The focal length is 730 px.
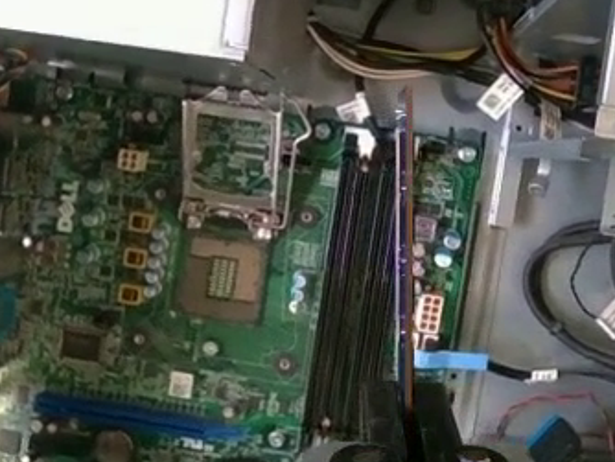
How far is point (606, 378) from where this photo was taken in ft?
1.139

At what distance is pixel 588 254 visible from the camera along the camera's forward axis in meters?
0.366

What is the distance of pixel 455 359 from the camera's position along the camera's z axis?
34.8 centimetres

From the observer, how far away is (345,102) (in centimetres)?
36.6

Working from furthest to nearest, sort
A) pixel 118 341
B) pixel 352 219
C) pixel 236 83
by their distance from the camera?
pixel 118 341 → pixel 352 219 → pixel 236 83

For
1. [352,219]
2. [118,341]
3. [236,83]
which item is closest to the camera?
[236,83]

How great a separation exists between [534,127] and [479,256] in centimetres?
7.1

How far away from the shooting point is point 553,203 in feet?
1.195

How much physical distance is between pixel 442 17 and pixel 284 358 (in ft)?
0.621

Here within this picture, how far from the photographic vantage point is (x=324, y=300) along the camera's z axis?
36.3 centimetres

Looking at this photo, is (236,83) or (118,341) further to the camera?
(118,341)

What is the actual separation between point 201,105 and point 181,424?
0.159m

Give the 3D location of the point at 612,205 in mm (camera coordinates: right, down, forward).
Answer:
(132, -11, 307)

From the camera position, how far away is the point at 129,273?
37.8 centimetres

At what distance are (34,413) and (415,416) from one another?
0.956 feet

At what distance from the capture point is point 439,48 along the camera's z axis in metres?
0.357

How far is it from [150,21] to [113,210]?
17.2 centimetres

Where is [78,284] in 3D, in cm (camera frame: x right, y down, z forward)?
(-11.6, 2.7, 38.2)

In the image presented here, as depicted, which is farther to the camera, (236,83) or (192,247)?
(192,247)

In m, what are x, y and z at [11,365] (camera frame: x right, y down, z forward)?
(-0.152, 0.069, 0.390)

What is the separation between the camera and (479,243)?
1.204 feet

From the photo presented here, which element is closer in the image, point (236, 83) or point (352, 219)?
point (236, 83)
